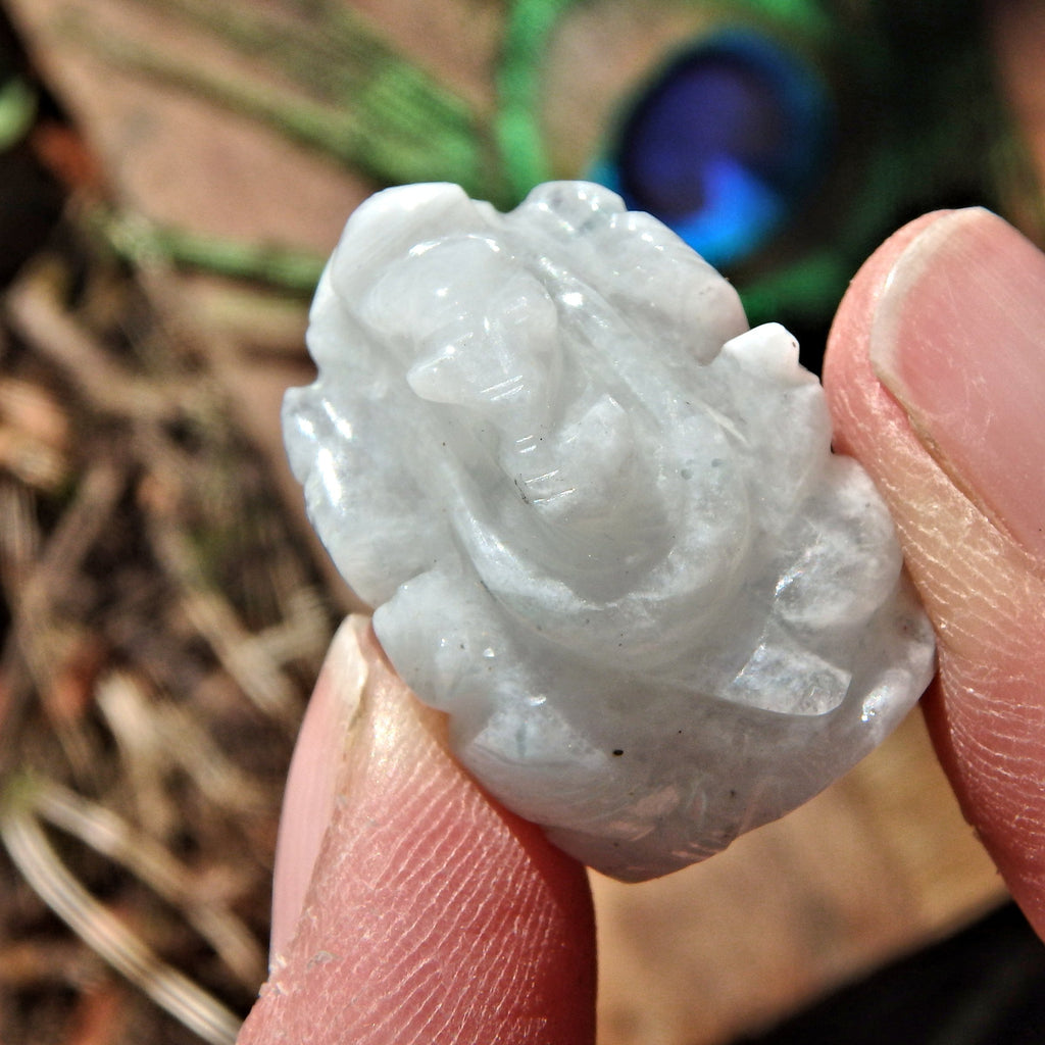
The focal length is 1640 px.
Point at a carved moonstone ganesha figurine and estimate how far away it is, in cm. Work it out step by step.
Location: (598, 521)
Edge pixels: (367, 203), (801, 798)
Span in pixels = √((801 - 367)² + (798 - 203)²) = 736 px
Physical span ≈ 2.7 cm
Distance = focal length · physical span / span in pixels = 1640 · 2.7 / 736 = 6.0 cm
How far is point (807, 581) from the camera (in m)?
0.06
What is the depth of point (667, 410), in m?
0.06
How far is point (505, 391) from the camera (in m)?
0.06
